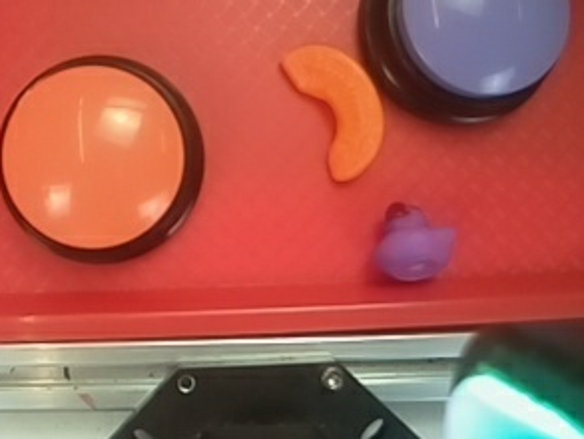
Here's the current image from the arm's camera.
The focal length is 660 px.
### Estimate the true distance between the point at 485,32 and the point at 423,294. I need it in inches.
4.3 inches

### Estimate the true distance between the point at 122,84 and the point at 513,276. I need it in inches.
7.4 inches

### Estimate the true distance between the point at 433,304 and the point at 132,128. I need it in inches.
5.6 inches

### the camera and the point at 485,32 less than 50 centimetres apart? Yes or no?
Yes

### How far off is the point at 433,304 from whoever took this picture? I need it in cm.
28.3 centimetres

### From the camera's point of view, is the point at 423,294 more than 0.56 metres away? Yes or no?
No

